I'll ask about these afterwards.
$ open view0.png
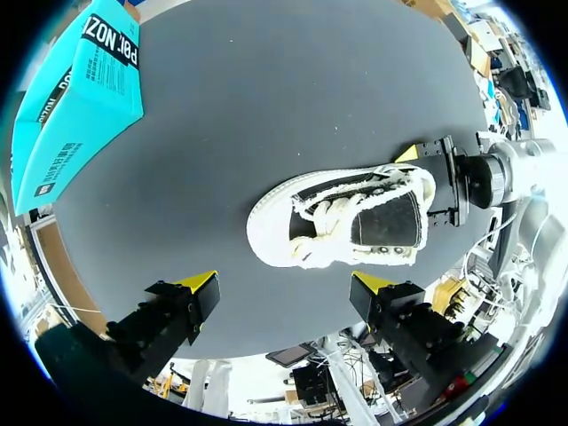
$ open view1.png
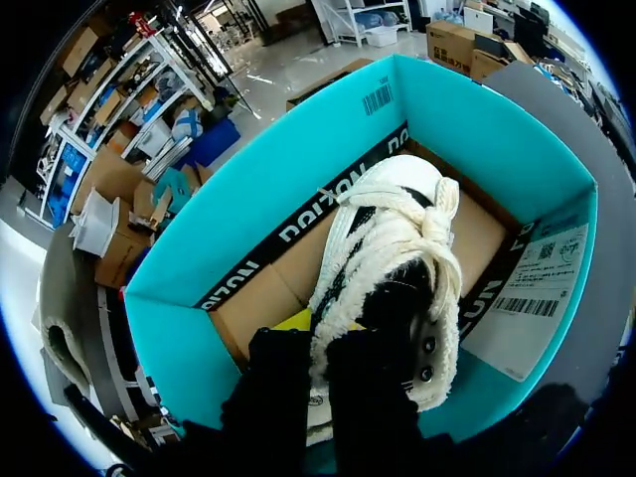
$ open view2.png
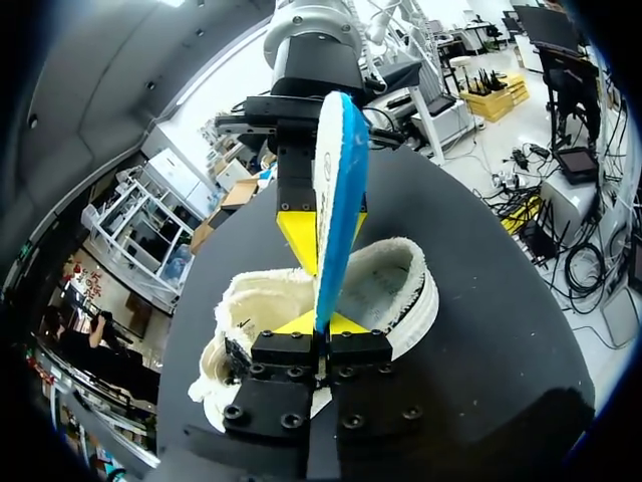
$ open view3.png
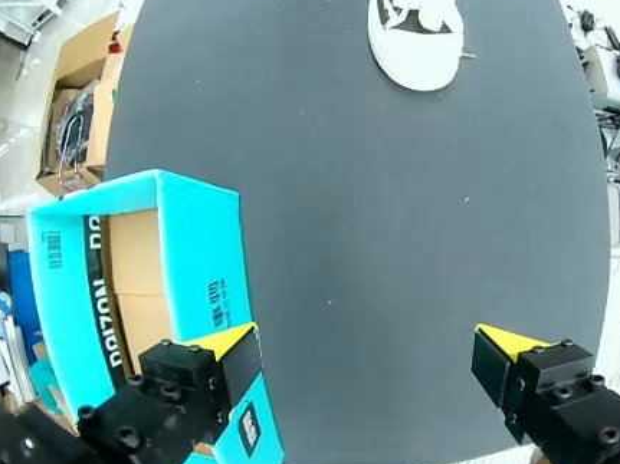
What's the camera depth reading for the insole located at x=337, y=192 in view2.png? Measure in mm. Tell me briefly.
66 mm.
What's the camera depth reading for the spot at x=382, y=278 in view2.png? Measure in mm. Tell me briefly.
Estimated at 166 mm.
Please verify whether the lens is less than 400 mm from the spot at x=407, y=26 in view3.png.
yep
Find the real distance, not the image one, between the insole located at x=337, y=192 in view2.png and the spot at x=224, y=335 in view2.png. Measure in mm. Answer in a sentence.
I get 124 mm.
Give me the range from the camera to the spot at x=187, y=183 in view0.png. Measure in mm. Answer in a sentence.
I'd estimate 212 mm.
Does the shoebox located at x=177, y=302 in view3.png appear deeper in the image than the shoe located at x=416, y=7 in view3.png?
nope
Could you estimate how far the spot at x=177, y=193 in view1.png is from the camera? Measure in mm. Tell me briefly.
Approximately 1034 mm.
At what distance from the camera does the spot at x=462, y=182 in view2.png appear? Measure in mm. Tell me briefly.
Maybe 1096 mm.
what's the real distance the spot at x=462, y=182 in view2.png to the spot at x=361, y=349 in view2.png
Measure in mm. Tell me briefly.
approx 1389 mm
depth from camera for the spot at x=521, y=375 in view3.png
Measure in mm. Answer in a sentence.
I'd estimate 68 mm.
